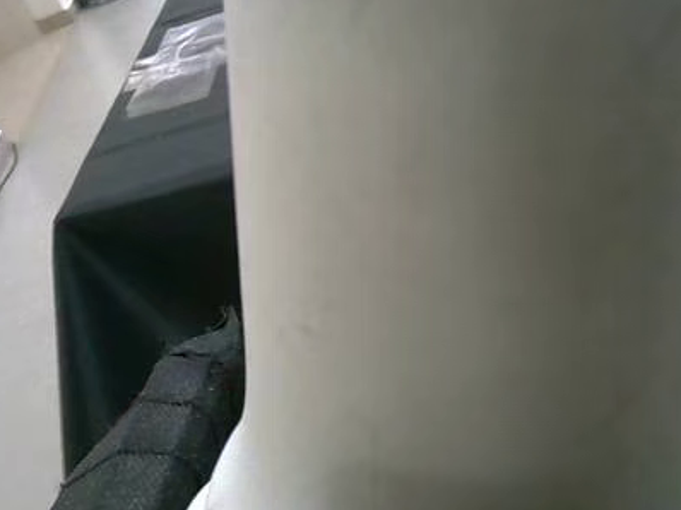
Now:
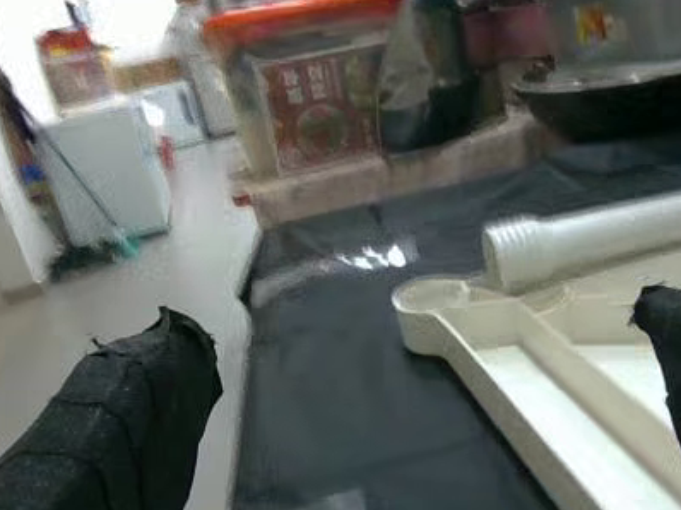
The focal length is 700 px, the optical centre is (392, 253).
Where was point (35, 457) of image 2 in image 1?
on the gripper
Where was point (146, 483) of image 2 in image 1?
on the gripper
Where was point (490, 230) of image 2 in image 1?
out of view
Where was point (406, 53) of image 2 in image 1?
out of view
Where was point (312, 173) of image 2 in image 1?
out of view
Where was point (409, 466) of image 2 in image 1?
out of view
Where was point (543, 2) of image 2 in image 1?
out of view
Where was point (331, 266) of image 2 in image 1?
out of view
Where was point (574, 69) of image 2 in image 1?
out of view
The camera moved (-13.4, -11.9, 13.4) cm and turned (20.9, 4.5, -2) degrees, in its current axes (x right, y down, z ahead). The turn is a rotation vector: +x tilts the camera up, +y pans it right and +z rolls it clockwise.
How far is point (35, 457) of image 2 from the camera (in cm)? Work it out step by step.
In image 1: it moves with the camera, so can't triangulate
Depth by eye ≈ 6.8 cm
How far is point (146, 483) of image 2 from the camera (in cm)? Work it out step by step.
In image 1: it moves with the camera, so can't triangulate
Depth by eye ≈ 7.9 cm
